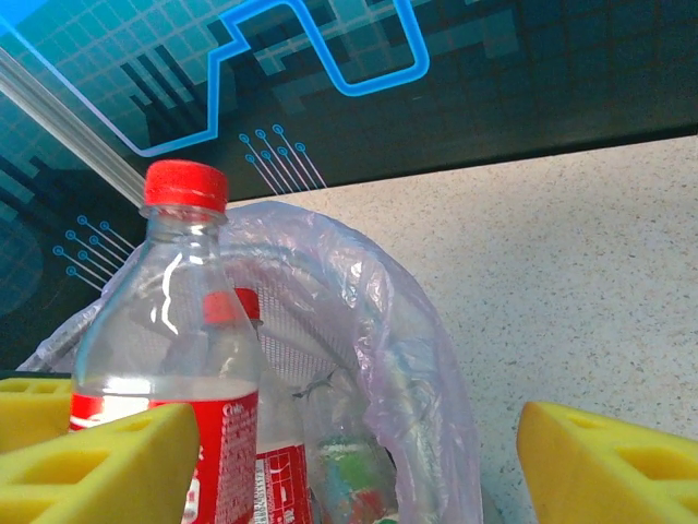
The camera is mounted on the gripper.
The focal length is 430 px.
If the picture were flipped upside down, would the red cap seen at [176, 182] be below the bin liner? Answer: Yes
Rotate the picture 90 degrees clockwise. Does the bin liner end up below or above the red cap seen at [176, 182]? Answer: Below
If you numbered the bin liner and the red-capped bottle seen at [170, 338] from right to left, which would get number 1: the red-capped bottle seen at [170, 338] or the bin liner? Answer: The bin liner
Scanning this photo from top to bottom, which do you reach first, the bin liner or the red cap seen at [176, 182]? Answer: The red cap
